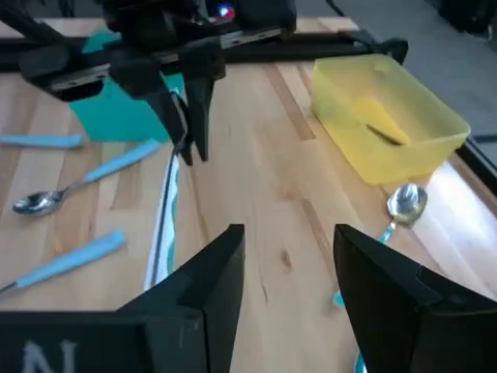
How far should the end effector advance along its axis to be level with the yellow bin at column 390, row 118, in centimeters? 40.1
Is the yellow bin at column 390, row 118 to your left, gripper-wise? No
